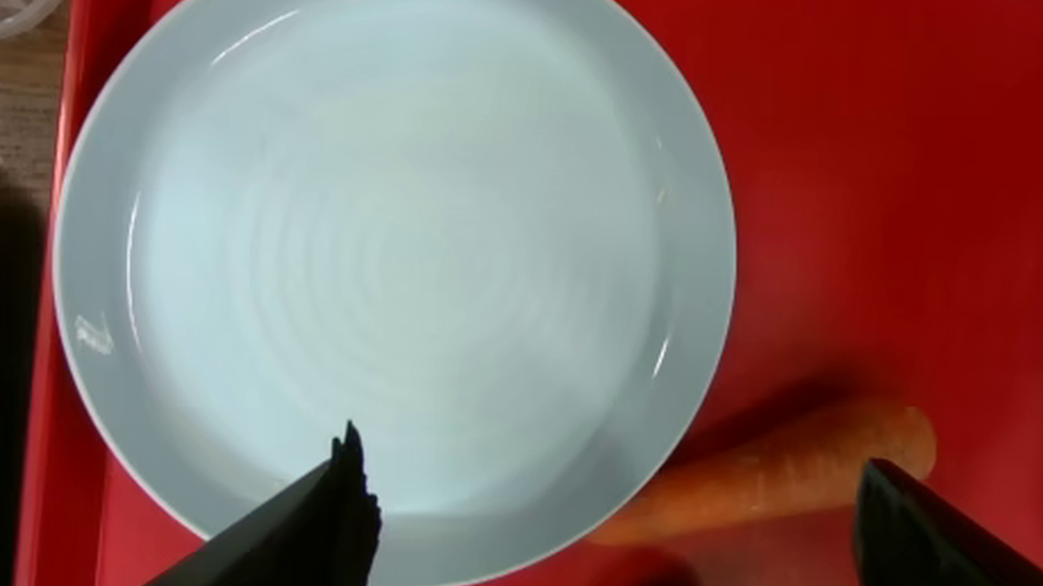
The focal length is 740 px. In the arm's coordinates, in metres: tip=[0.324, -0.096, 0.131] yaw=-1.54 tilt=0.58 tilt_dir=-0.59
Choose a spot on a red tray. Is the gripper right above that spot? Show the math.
Red tray: pixel (914, 42)
Where the gripper would land: (450, 348)
Gap right in the picture ≈ 0.180 m
Gap up in the picture ≈ 0.114 m
Picture right, in the arm's axes = (cos(yaw), sin(yaw)) = (cos(-1.54), sin(-1.54)) = (0.031, -1.000)
Picture up, in the arm's axes = (-sin(yaw), cos(yaw)) = (1.000, 0.031)
Move = gap right × picture right + gap up × picture up = 0.180 × (0.031, -1.000) + 0.114 × (1.000, 0.031) = (0.120, -0.176) m
Goal = tip + move = (0.324, -0.096) + (0.120, -0.176) = (0.444, -0.272) m
Length of the move = √(0.120² + (-0.176)²) = 0.213 m
Lined up (within 0.02 m)? 0.213 ≥ 0.02, so no
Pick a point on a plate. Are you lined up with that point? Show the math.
Plate: pixel (394, 232)
Where the gripper would land: (450, 348)
Gap right in the picture ≈ -0.017 m
Gap up in the picture ≈ 0.035 m
Picture right, in the arm's axes = (cos(yaw), sin(yaw)) = (cos(-1.54), sin(-1.54)) = (0.031, -1.000)
Picture up, in the arm's axes = (-sin(yaw), cos(yaw)) = (1.000, 0.031)
Move = gap right × picture right + gap up × picture up = -0.017 × (0.031, -1.000) + 0.035 × (1.000, 0.031) = (0.034, 0.018) m
Goal = tip + move = (0.324, -0.096) + (0.034, 0.018) = (0.358, -0.078) m
Length of the move = √(0.034² + 0.018²) = 0.038 m
Lined up (within 0.02 m)? 0.038 ≥ 0.02, so no
